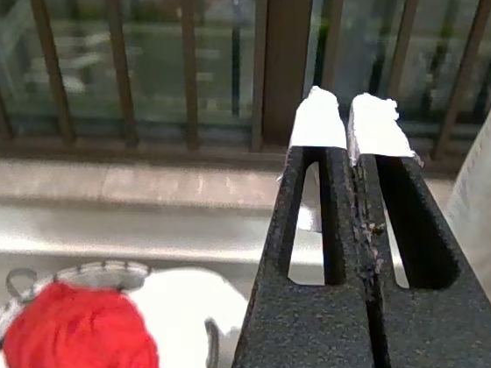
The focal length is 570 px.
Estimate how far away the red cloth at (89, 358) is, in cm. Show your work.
True span ~ 21.6 cm
Edges: (5, 358), (157, 358)
Span in the image = 157 - 5 = 152 px
Distance = focal length * true span / span in the image = 570 * 21.6 / 152 = 81.0 cm
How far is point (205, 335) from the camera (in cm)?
77.9
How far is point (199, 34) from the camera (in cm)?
102.6
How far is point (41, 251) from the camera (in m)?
1.25
